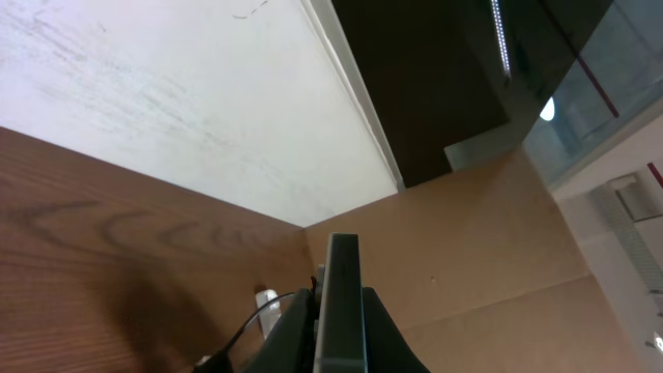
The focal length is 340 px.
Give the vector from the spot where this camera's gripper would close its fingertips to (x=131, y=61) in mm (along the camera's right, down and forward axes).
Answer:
(-208, -162, 247)

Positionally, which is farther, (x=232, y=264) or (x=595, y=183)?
(x=595, y=183)

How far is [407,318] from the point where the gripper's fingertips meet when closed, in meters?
1.007

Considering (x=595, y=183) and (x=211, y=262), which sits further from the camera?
(x=595, y=183)

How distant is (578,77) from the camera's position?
9.910 ft

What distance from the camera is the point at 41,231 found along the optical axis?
36.7 cm

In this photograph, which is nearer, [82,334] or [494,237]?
[82,334]

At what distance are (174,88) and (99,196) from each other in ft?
0.629

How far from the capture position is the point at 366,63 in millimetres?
554

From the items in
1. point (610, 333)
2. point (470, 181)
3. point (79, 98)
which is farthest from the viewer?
point (470, 181)

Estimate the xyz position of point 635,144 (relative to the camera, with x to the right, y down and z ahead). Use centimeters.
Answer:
(201.4, -28.4, 222.6)

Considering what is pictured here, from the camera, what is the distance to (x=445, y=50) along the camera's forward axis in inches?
23.19

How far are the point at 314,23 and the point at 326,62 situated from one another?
0.236ft

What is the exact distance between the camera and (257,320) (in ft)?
2.323

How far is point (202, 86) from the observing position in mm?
406

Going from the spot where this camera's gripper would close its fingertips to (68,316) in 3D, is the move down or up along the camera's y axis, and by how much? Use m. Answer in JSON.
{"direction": "down", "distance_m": 0.107}

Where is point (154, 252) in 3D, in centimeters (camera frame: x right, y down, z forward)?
(-27.4, 10.0, 51.0)

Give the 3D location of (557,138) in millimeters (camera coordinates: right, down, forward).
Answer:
(2135, -465, 3187)

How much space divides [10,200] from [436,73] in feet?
2.141

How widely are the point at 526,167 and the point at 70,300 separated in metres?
1.097

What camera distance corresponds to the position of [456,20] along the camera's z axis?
20.93 inches

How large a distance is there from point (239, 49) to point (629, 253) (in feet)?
11.211

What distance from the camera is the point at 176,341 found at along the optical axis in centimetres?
48.7

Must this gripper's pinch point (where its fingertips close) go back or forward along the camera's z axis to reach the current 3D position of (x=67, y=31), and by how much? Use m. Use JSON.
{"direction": "forward", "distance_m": 0.199}

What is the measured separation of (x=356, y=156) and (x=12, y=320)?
1.962ft

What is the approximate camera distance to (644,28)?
284.4 centimetres

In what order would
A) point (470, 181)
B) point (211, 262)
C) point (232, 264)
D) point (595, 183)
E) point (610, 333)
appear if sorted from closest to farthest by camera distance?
point (211, 262) → point (232, 264) → point (610, 333) → point (470, 181) → point (595, 183)
